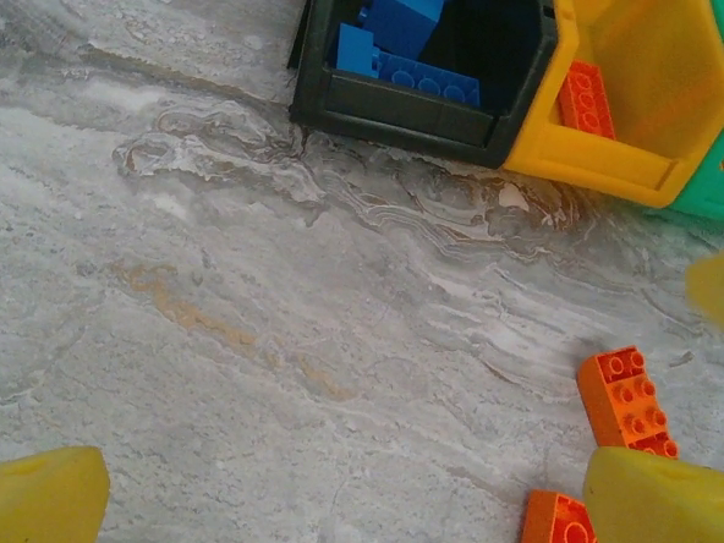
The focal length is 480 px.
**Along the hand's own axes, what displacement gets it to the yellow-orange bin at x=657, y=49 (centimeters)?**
Right by 20.2 cm, up by 8.2 cm, forward by 27.9 cm

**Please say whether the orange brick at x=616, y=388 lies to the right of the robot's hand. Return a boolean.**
True

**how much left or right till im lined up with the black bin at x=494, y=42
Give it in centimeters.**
Right by 8.4 cm

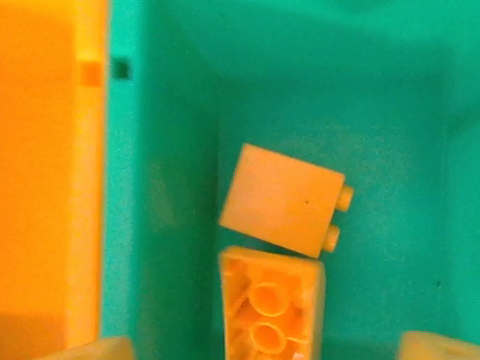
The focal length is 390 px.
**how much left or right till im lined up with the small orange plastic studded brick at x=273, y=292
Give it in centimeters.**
Right by 0.3 cm

